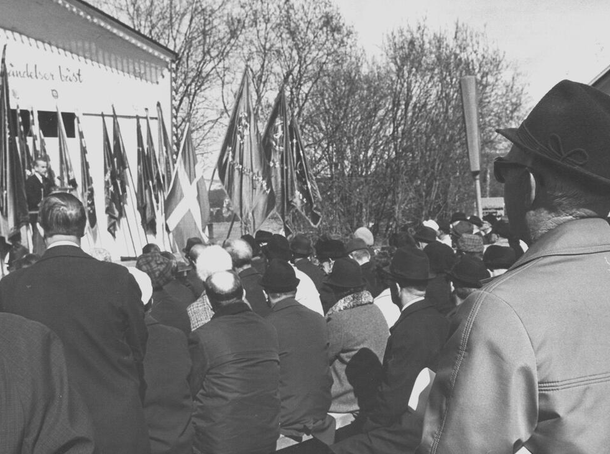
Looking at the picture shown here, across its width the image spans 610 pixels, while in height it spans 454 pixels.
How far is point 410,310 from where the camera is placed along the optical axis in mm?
4459

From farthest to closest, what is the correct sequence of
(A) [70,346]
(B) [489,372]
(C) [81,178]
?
1. (C) [81,178]
2. (A) [70,346]
3. (B) [489,372]

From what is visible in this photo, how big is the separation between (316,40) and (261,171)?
12.5m

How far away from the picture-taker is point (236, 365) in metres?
4.75

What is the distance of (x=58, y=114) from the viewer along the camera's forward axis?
12931 millimetres

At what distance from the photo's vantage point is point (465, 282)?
4.86 meters

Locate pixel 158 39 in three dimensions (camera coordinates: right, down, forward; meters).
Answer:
(-5.56, -7.14, 29.06)

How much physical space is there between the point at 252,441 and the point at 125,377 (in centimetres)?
148

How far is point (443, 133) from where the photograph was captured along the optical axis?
65.6 feet

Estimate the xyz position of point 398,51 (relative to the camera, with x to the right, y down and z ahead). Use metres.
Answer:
(2.43, -4.57, 19.69)

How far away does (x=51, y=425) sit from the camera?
1838mm

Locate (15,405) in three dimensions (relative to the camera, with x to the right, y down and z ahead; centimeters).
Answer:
(-68, 42, 178)

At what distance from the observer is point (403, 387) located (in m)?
4.30

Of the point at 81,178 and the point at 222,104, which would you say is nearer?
the point at 81,178

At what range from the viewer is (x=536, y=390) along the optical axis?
4.85 feet

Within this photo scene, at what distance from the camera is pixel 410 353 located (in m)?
4.28

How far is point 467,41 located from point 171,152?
10339mm

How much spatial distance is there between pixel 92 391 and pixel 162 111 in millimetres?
14229

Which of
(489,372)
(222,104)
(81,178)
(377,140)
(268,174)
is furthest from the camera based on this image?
(222,104)

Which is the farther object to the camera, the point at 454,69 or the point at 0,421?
the point at 454,69

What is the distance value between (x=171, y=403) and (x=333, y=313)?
152 centimetres

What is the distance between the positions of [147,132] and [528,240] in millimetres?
12047
